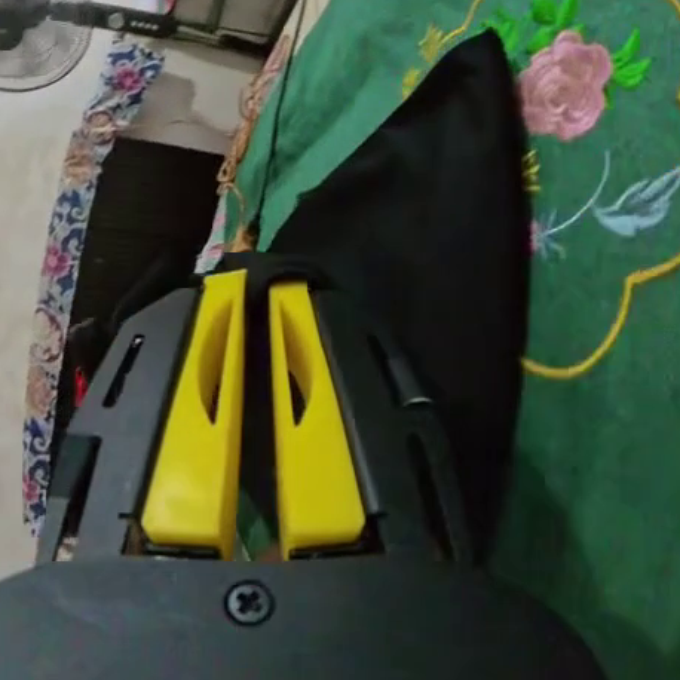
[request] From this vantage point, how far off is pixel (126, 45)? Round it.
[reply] 132 centimeters
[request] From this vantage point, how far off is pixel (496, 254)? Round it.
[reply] 26 centimeters
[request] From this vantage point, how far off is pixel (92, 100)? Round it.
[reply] 131 centimeters
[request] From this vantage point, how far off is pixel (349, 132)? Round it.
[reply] 52 centimeters
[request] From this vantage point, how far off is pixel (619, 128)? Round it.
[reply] 19 centimeters
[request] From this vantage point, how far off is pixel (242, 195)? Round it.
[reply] 106 centimeters
